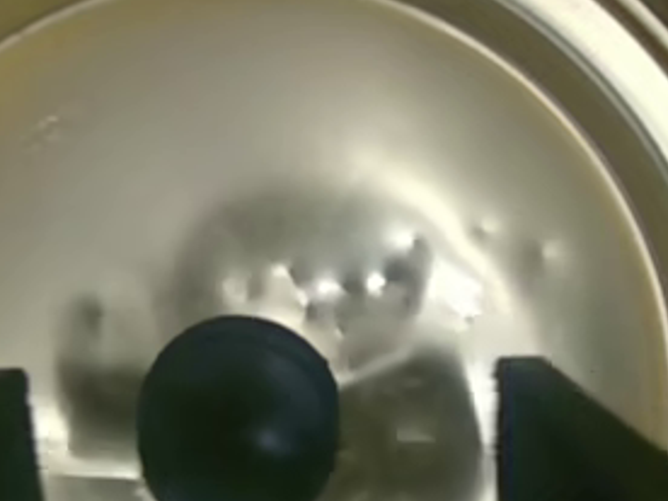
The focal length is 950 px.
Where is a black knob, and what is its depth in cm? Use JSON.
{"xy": [238, 402], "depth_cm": 12.0}
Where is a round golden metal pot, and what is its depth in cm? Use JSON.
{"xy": [151, 90], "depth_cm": 14.0}
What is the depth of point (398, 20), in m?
0.146
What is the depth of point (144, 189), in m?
0.137
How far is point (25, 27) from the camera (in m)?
0.138
